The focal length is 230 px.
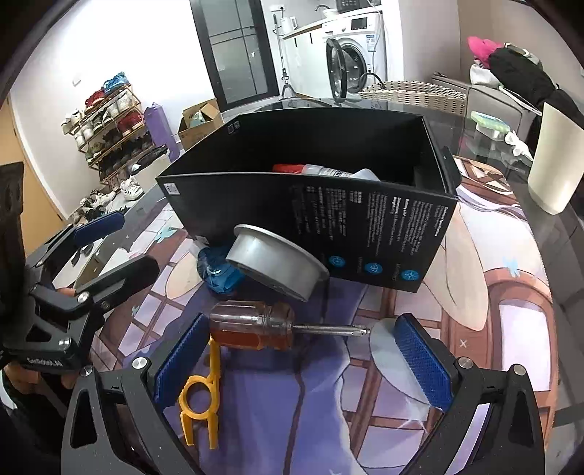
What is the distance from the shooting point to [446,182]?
78 millimetres

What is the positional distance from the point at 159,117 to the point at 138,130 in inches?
10.34

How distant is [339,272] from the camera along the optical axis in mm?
138

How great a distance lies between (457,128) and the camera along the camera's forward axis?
11.93 inches

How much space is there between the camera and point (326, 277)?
0.118 metres

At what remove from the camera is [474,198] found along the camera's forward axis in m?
0.174

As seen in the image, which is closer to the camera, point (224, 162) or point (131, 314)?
point (131, 314)

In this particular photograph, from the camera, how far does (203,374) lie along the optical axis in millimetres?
112

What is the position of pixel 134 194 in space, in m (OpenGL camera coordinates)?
(-1.222, 0.427, -1.250)

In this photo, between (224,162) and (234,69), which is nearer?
(224,162)

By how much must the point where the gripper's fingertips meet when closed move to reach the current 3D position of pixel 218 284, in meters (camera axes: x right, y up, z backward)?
(-0.057, 0.016, -0.012)

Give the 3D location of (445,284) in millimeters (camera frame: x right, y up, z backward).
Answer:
(95, -21, -127)

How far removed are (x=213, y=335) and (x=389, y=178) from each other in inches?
7.54

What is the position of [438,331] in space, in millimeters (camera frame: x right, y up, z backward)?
(80, -46, -109)

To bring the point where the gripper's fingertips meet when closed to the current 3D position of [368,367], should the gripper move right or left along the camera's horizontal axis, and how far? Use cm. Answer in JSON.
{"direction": "right", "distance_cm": 3.4}

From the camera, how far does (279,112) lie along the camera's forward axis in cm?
17.7

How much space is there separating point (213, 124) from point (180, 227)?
164.1cm

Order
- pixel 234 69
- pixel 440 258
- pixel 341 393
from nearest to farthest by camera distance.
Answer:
pixel 341 393, pixel 440 258, pixel 234 69

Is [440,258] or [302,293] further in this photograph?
[440,258]

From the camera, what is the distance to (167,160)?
38.54 inches

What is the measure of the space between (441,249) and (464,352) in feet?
0.258

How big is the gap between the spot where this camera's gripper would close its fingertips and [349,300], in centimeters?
2.9

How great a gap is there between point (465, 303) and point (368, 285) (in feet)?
0.226

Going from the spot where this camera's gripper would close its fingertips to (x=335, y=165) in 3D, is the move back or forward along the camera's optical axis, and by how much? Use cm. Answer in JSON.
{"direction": "forward", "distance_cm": 7.3}

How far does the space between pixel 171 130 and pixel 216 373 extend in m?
2.215

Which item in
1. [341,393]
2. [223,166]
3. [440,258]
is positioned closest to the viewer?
[341,393]

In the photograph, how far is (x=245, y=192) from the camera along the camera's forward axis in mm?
109
